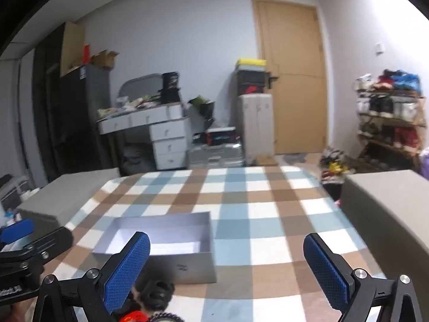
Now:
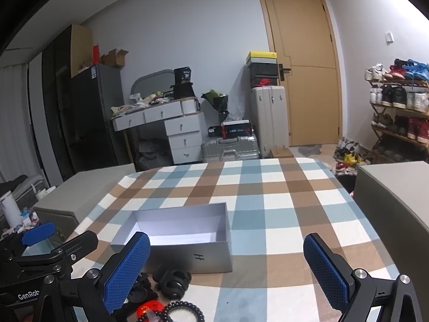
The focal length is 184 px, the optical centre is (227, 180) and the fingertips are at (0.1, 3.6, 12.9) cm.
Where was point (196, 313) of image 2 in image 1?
out of view
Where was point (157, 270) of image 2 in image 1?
[140, 280]
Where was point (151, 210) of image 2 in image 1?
[134, 217]
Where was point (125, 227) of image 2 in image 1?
[107, 234]
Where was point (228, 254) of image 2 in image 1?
[212, 264]
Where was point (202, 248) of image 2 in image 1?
[185, 259]
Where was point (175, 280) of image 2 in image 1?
[158, 291]
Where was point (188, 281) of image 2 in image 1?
[171, 292]
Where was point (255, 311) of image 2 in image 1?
out of view
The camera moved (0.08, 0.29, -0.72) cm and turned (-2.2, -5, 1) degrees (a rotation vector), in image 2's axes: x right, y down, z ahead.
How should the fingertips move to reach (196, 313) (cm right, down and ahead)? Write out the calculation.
In image 1: out of view, so can't triangulate
Depth by eye ≈ 18.0 cm
Right of the camera ≈ -3.8 cm
Down from the camera ≈ 16.3 cm
From the fingertips = (right, down, depth) − fingertips = (-3.8, 16.3, 18.0) − (0.1, 3.6, 12.9) = (-3.9, 12.7, 5.1) cm
Between the fingers? no
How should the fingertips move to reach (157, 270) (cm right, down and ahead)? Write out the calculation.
In image 1: (140, 280)
Lens distortion: too large to triangulate
Depth by eye ≈ 22.7 cm
Right of the camera ≈ -10.1 cm
Down from the camera ≈ 12.9 cm
From the fingertips = (right, down, depth) − fingertips = (-10.1, 12.9, 22.7) − (0.1, 3.6, 12.9) = (-10.2, 9.3, 9.8) cm
Between the fingers? no
